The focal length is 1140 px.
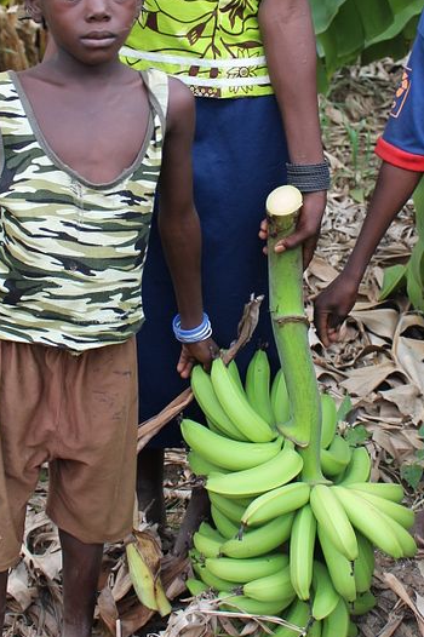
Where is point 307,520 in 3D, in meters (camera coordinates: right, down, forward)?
(0.16, 0.34, 1.97)

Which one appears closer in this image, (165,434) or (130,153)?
(130,153)

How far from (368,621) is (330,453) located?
42 cm

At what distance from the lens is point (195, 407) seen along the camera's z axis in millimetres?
2311

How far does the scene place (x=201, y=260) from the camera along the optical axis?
7.09 ft

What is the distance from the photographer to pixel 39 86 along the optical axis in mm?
1789

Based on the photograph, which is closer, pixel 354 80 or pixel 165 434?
pixel 165 434

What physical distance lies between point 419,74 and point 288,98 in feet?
0.87

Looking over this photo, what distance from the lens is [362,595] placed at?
85.5 inches

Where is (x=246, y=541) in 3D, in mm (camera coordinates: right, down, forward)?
(59, 374, 1985)

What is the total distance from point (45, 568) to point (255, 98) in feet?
3.71

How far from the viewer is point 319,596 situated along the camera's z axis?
6.59ft

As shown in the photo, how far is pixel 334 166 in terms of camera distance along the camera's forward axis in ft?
15.9

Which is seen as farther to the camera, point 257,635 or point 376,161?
point 376,161

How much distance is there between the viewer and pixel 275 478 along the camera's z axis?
1952mm

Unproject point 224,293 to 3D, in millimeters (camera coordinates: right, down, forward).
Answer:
(24, -48, 2202)

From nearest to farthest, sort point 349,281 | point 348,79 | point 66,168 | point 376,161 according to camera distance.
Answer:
point 66,168, point 349,281, point 376,161, point 348,79

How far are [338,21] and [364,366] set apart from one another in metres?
1.11

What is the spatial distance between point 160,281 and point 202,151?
0.28m

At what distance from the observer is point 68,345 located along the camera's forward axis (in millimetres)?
1863

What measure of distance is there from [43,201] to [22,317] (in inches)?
7.9

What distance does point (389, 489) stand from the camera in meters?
2.06

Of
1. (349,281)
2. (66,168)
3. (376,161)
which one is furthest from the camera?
(376,161)
